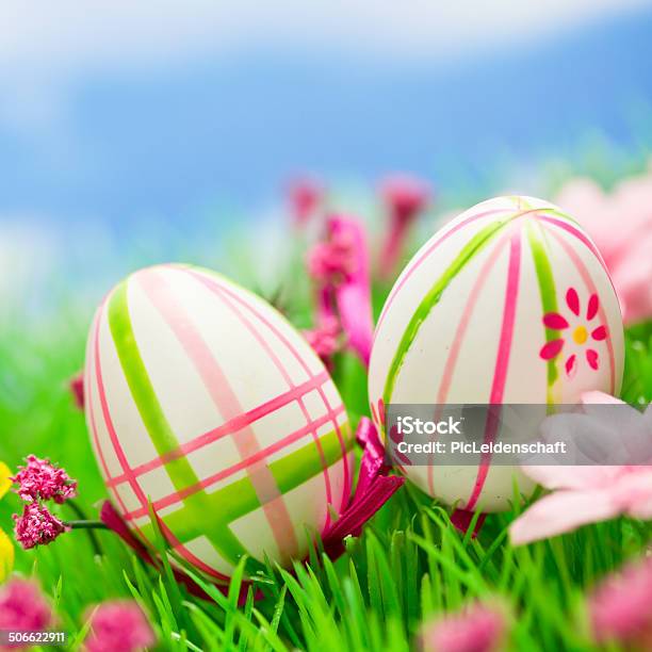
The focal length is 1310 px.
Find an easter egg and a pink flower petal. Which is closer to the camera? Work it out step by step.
Easter egg: pixel (214, 421), depth ≈ 23.7 cm
Pink flower petal: pixel (561, 515), depth ≈ 19.9 cm
Depths: 19.9 < 23.7
Answer: pink flower petal
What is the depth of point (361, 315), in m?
0.281
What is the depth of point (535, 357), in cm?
22.4
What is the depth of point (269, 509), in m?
0.240
